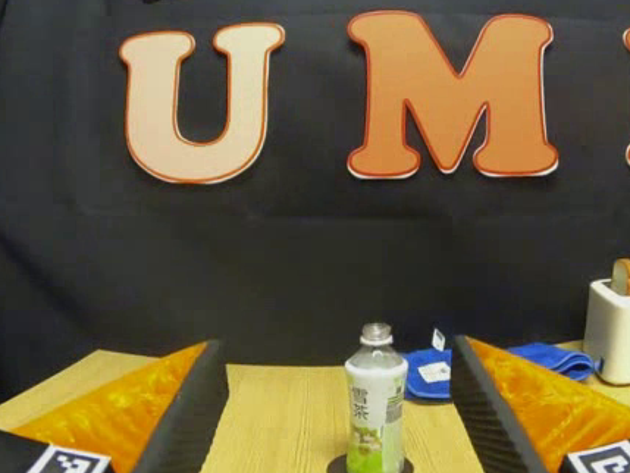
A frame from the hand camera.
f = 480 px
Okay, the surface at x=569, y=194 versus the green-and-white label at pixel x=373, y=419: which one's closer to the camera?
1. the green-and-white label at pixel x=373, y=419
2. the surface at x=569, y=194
1

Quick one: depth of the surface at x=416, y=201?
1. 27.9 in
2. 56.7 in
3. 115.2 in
1

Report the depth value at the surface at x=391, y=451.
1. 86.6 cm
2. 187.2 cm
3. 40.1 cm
3

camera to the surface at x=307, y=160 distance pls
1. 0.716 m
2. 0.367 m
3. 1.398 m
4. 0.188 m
1

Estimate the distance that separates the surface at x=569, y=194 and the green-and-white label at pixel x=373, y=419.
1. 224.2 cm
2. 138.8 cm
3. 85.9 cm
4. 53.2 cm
4

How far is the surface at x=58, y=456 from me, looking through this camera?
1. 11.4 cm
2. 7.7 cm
2

